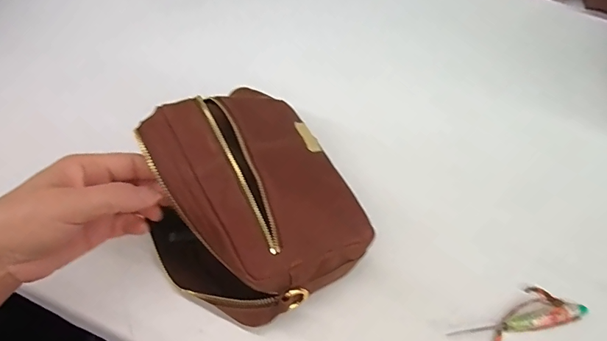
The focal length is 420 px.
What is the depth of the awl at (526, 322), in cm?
32.9
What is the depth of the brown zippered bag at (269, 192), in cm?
32.7
